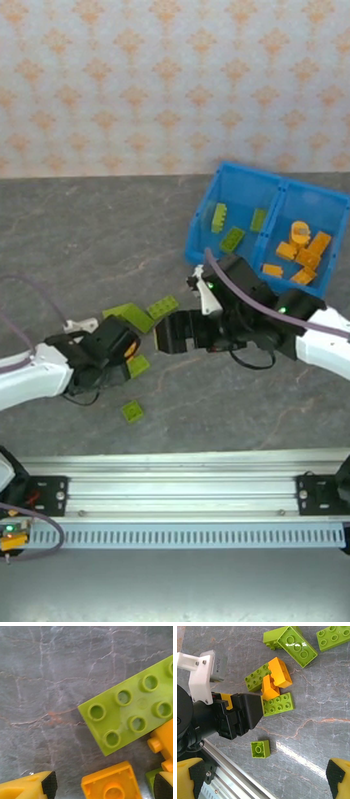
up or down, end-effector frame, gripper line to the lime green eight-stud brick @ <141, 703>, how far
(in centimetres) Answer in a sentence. Offset is 4.4 cm up.
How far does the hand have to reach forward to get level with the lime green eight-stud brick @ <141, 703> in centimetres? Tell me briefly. Roughly 1.1 cm.
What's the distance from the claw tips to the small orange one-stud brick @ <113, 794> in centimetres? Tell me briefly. 1.1 cm.
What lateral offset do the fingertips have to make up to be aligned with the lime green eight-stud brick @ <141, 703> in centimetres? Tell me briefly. From here, 1.9 cm to the right.
